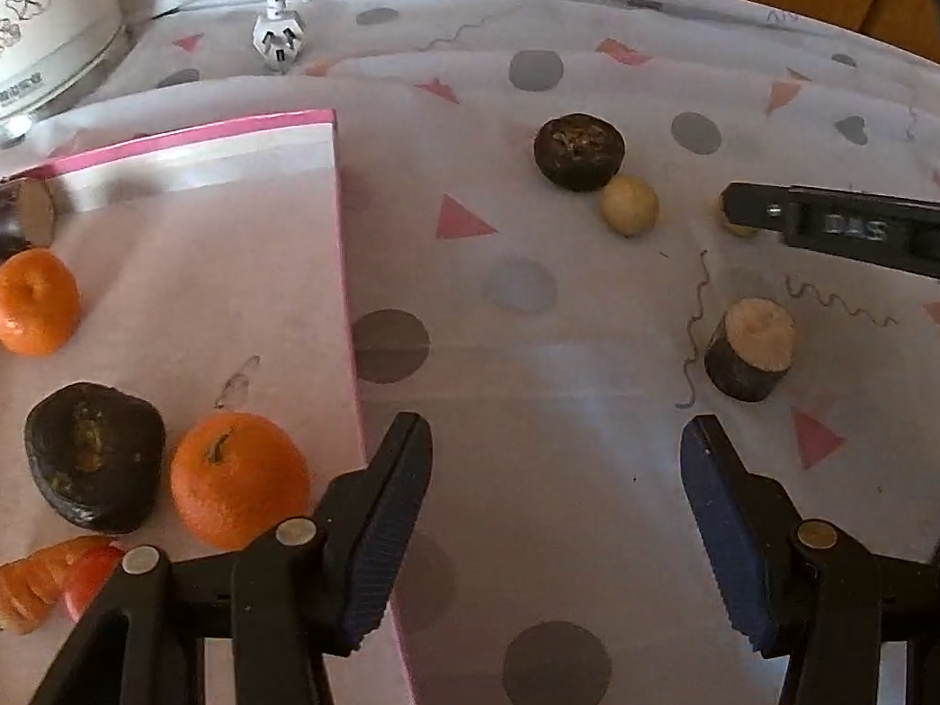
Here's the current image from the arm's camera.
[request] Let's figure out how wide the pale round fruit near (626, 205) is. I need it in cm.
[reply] 2.8cm
